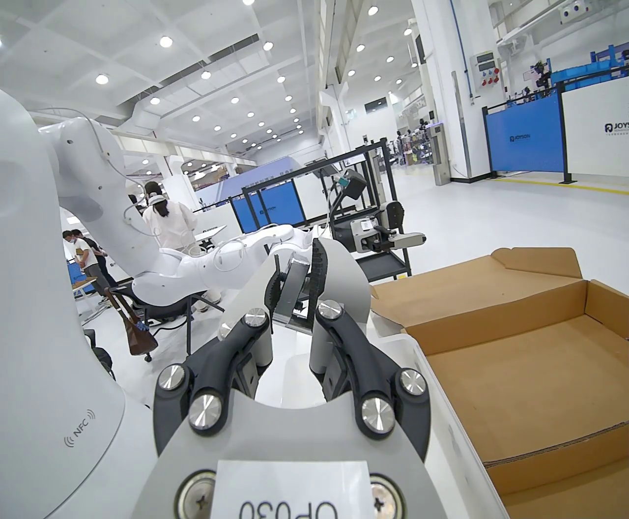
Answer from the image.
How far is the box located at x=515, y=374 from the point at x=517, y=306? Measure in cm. About 10.9 centimeters.
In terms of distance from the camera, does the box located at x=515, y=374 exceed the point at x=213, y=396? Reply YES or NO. YES.
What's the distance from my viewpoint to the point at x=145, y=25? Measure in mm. Estimated at 2799 millimeters.
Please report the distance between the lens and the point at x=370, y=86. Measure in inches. Roughly 201.9 inches.
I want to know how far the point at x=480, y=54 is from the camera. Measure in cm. I'd say 273.8 centimeters.
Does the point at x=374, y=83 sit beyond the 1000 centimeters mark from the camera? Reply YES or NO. NO.
